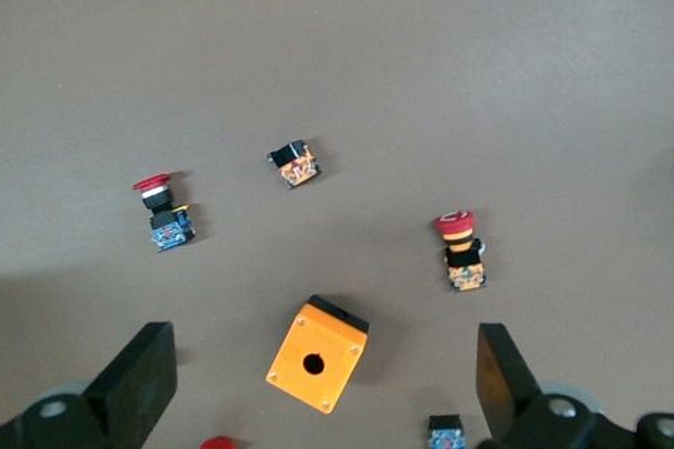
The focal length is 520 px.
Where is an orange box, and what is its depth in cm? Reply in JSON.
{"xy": [318, 352], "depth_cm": 49.1}
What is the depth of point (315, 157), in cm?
54.2
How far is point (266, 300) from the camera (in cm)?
56.0
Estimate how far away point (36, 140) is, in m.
0.58
